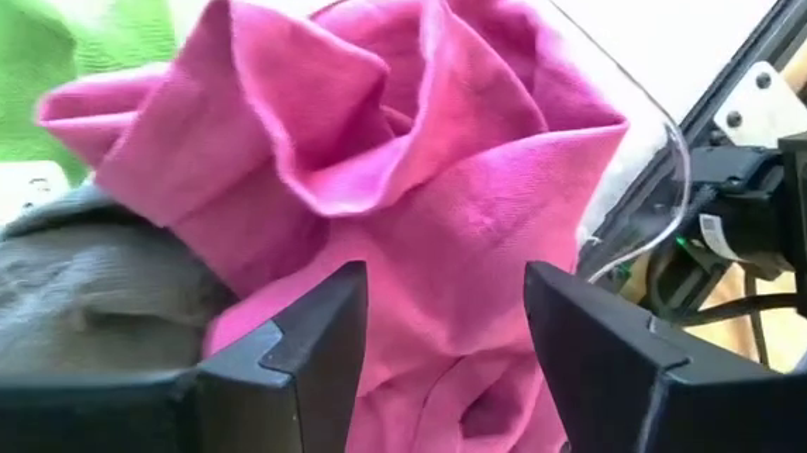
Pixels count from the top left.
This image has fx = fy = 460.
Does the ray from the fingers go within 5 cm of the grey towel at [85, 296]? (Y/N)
N.
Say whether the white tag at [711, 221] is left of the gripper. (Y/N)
N.
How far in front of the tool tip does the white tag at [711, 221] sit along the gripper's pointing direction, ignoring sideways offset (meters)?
0.117 m.
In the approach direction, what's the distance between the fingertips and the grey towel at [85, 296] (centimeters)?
1.5 cm.
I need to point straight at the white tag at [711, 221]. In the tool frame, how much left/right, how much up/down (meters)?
0.143 m to the right, 0.034 m down.
